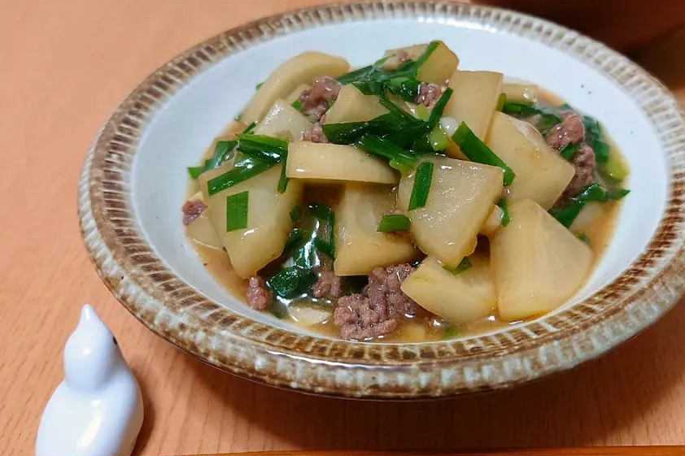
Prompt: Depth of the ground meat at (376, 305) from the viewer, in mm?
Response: 287 millimetres.

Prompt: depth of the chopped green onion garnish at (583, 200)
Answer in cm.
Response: 32.1 centimetres.

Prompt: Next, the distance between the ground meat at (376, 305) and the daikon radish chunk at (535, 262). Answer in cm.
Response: 4.9 centimetres.

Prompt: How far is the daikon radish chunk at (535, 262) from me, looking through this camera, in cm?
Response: 28.2 centimetres.

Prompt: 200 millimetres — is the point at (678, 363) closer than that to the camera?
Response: No.

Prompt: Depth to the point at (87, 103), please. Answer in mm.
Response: 410 millimetres.

